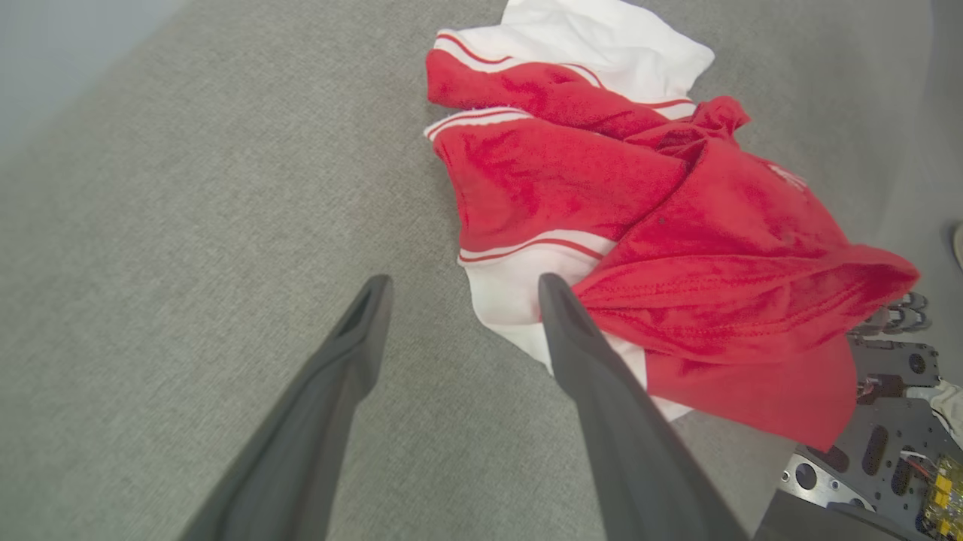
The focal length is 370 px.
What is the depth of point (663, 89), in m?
0.220
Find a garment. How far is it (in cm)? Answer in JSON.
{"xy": [639, 226], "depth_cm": 16.4}
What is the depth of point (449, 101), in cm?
18.0
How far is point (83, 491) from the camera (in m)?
0.158
